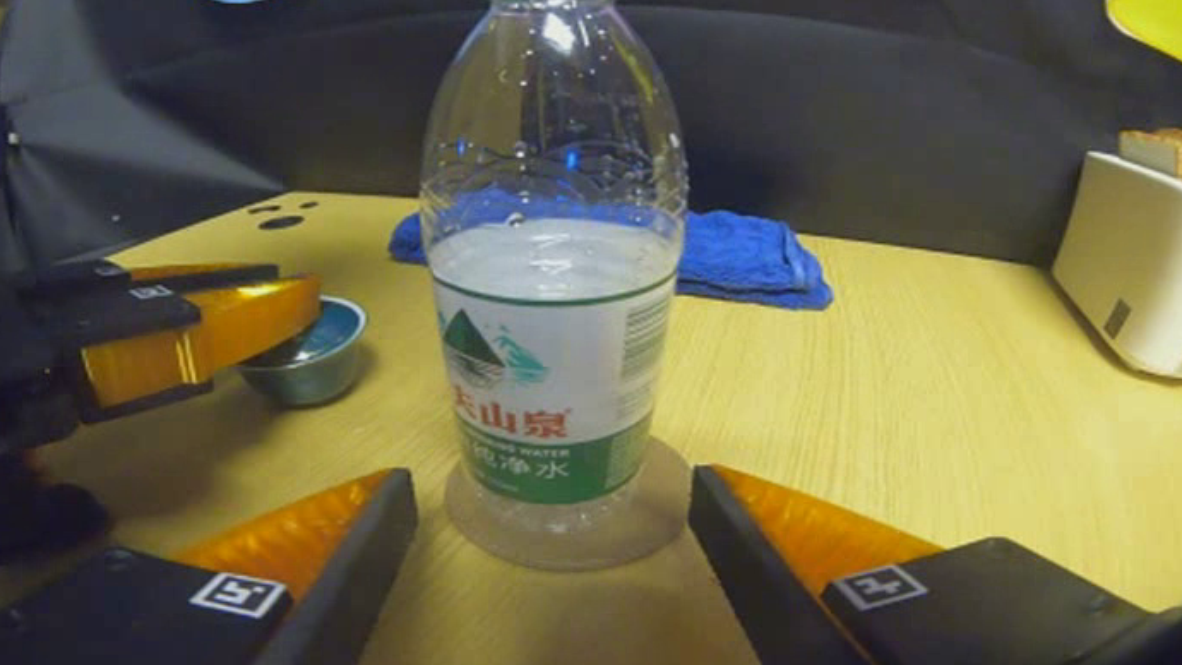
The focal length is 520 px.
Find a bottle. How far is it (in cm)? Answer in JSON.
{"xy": [554, 161], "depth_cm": 11.5}
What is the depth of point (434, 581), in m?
0.159
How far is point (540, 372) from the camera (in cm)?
13.5
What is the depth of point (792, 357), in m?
0.286
